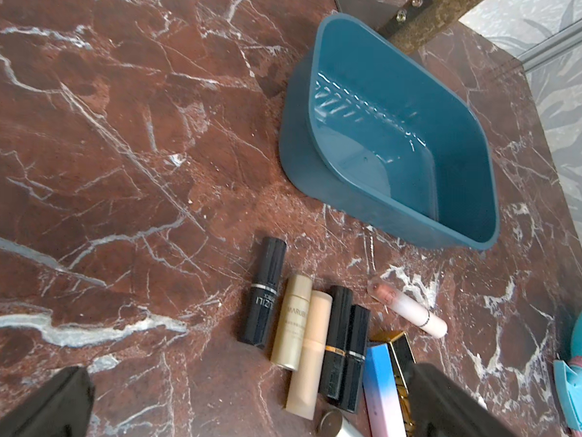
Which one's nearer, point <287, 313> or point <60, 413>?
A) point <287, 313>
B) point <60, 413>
B
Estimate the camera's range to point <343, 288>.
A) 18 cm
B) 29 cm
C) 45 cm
B
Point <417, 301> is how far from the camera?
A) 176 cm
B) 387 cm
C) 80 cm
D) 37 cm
D
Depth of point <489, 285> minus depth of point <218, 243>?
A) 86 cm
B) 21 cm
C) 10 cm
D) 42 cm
B
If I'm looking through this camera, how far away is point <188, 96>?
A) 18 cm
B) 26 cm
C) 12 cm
B
